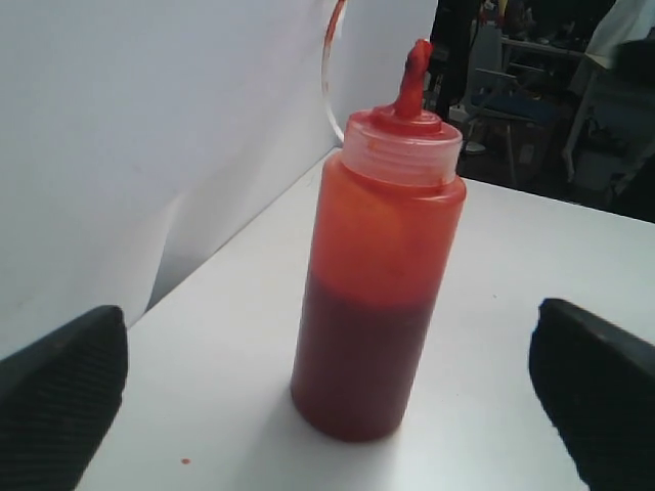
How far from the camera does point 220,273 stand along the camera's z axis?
417 millimetres

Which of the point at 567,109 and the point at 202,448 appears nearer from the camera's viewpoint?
the point at 202,448

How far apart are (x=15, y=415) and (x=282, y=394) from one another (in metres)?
0.250

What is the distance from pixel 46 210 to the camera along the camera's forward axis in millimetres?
224

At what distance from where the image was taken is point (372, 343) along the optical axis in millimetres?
246

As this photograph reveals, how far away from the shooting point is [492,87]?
2.985 metres

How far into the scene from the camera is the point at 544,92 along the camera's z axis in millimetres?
3477

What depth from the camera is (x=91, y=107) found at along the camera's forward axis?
0.762 ft

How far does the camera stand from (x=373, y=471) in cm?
26.8

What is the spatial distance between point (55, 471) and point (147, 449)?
203mm

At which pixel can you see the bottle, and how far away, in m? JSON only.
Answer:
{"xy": [379, 296], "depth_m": 0.233}

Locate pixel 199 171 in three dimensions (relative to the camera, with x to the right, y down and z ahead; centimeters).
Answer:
(-9.4, -3.8, 37.2)

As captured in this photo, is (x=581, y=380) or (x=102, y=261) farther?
(x=102, y=261)

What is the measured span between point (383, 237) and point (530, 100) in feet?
10.244

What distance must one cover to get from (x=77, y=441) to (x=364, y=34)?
556 millimetres

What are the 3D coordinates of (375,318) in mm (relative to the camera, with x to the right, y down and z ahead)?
(23, 45, 239)

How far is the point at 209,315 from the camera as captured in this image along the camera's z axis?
36.6 centimetres

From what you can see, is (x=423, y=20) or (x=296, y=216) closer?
(x=296, y=216)
